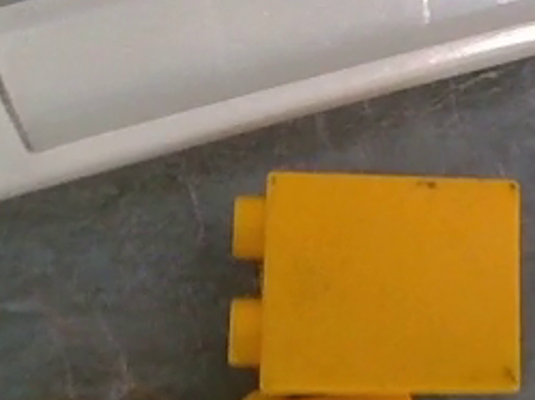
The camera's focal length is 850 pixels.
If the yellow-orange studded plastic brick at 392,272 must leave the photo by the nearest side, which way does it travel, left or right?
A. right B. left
A

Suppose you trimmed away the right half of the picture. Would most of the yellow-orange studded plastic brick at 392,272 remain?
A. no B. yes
A

